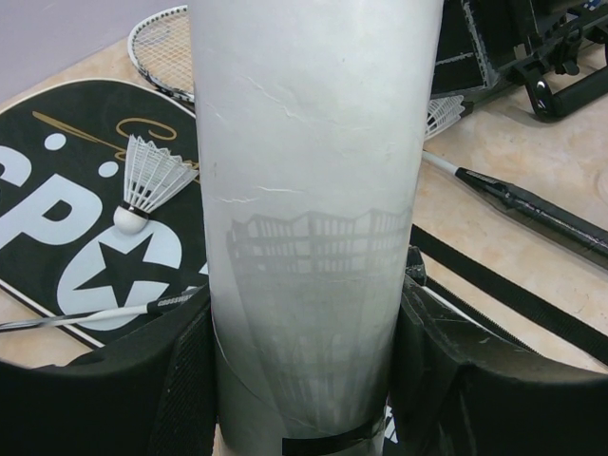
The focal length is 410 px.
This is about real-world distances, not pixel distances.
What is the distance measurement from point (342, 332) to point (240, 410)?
0.122ft

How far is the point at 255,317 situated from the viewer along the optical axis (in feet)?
0.309

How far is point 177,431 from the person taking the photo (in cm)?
8.4

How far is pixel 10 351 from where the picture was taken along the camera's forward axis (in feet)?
1.051

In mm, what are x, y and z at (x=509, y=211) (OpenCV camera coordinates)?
(179, -14, 352)

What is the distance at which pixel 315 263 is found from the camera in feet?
0.285

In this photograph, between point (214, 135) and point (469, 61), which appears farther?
point (469, 61)

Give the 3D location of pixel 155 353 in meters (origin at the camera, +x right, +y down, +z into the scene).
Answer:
(-0.027, 0.023, 0.075)

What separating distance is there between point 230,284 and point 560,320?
11.89 inches

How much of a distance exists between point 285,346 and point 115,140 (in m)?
0.397

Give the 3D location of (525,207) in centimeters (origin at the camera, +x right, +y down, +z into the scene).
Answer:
(18.7, -1.7, 34.0)

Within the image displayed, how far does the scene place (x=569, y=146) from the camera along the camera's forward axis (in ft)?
1.310

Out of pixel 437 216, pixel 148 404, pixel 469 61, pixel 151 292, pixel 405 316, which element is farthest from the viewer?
pixel 437 216

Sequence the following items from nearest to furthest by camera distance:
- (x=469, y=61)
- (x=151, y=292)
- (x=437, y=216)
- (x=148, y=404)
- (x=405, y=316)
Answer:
(x=148, y=404)
(x=405, y=316)
(x=469, y=61)
(x=151, y=292)
(x=437, y=216)

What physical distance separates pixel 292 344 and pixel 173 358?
0.026 meters

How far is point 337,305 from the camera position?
91 millimetres

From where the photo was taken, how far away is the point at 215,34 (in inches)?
3.13

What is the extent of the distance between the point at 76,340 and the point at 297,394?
288 millimetres

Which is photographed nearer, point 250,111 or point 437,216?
point 250,111

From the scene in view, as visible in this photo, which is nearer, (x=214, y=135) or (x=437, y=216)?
(x=214, y=135)

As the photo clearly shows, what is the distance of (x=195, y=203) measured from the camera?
1.231 feet

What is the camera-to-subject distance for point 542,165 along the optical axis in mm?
389

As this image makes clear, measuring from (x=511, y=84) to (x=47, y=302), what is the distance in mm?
484
